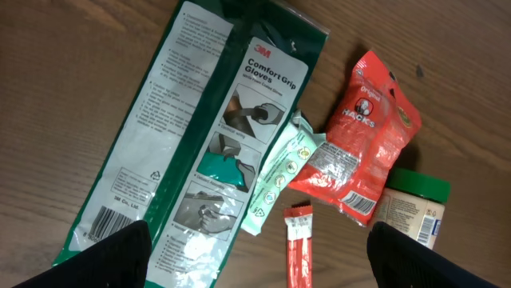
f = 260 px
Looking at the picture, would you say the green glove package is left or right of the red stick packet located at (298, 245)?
left

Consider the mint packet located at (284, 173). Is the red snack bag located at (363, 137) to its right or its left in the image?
right

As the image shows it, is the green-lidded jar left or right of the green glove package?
right

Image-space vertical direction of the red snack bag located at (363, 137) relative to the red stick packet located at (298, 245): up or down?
up

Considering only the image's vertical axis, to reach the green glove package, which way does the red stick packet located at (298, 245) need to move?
up

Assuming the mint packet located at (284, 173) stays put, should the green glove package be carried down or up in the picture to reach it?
down

